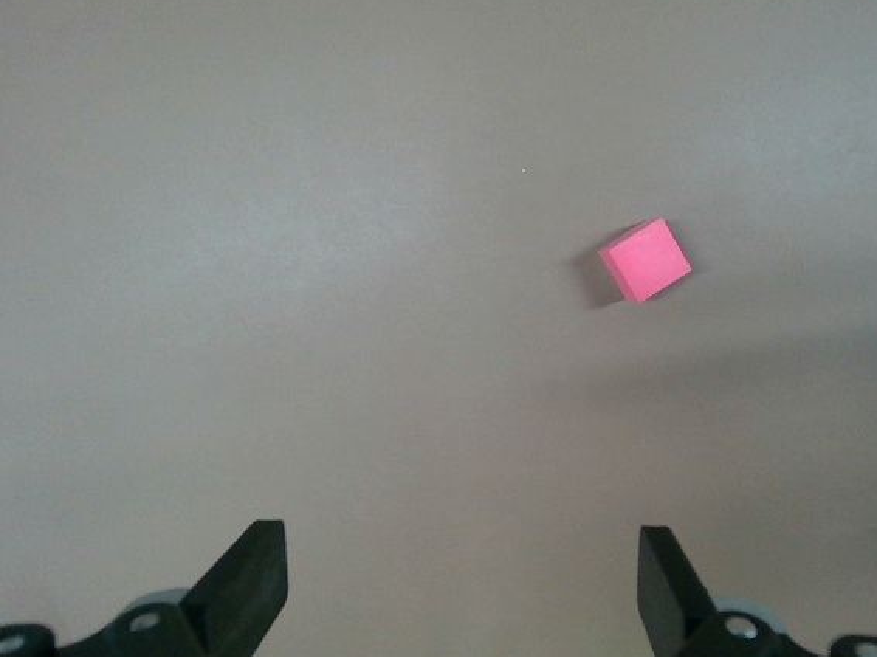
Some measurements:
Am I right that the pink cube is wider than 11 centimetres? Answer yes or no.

no

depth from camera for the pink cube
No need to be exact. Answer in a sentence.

I'd estimate 57 centimetres.

